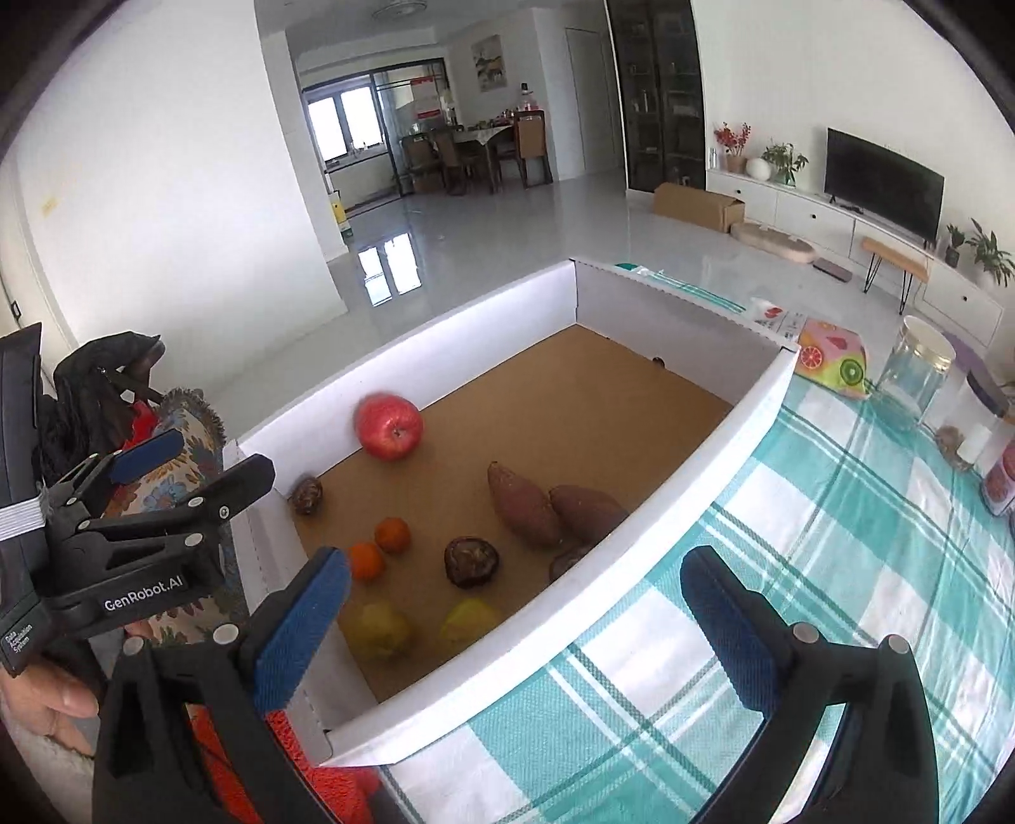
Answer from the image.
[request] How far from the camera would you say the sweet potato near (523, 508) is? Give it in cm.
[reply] It's about 30.9 cm away.
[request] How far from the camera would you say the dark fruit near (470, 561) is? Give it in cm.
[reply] It's about 28.7 cm away.
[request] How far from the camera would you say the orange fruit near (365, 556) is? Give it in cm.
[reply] It's about 30.2 cm away.
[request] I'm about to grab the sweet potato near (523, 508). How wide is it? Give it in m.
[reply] Probably around 0.041 m.
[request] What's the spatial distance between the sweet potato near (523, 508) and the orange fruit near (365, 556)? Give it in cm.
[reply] The distance is about 14.1 cm.
